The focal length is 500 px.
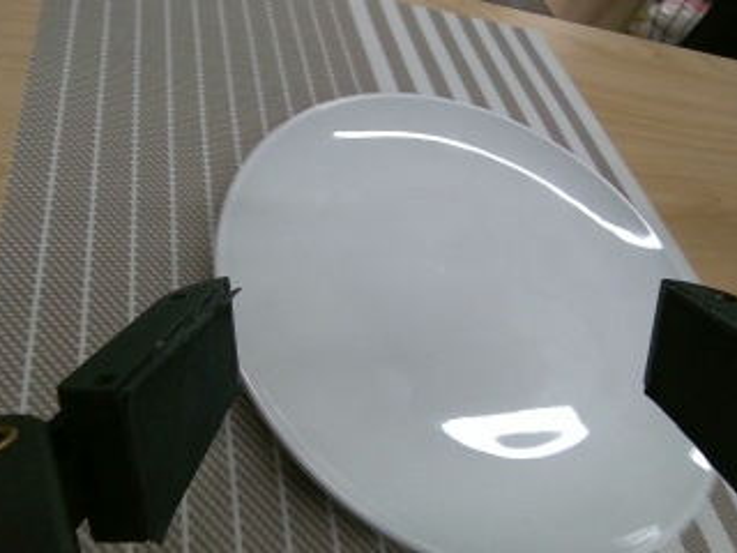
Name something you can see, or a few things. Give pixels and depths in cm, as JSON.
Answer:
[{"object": "plate", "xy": [429, 252], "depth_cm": 20.6}]

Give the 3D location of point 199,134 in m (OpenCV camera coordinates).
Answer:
(-0.068, -0.057, 0.206)

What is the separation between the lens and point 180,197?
0.617ft

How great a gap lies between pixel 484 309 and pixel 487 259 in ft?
0.083

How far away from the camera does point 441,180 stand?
9.06 inches

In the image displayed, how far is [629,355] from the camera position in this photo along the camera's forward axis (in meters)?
0.207

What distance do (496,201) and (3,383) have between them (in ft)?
0.643

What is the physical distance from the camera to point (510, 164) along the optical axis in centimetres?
25.1

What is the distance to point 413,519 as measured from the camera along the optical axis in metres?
0.140

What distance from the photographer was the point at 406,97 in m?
0.230

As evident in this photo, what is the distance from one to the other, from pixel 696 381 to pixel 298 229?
14.4cm

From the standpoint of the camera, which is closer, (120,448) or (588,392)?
(120,448)

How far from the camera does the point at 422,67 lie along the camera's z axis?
11.17 inches

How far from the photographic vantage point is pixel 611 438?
0.587ft

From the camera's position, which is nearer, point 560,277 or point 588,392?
point 588,392

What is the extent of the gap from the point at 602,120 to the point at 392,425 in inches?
10.09

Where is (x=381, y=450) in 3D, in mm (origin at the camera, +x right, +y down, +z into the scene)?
(4, 55, 158)

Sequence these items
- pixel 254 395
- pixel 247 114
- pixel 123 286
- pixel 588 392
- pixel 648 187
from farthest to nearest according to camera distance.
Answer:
1. pixel 648 187
2. pixel 247 114
3. pixel 588 392
4. pixel 123 286
5. pixel 254 395
